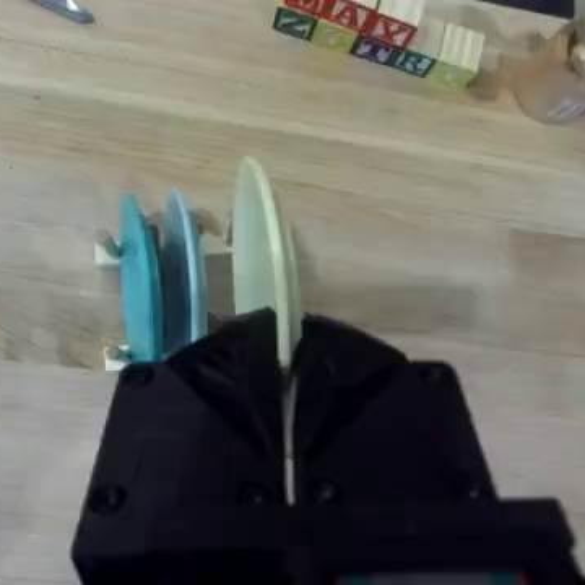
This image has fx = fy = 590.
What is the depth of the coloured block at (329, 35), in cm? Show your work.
Actual size ≈ 3.0 cm
Edge pixels: (314, 31), (354, 44)
Size in pixels = √((354 - 314)² + (44 - 31)²) = 42 px
Depth = focal length × actual size / size in pixels = 590 × 3.0 / 42 = 42.1 cm
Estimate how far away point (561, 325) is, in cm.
44.3
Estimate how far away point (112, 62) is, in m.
0.415
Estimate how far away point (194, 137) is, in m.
0.417
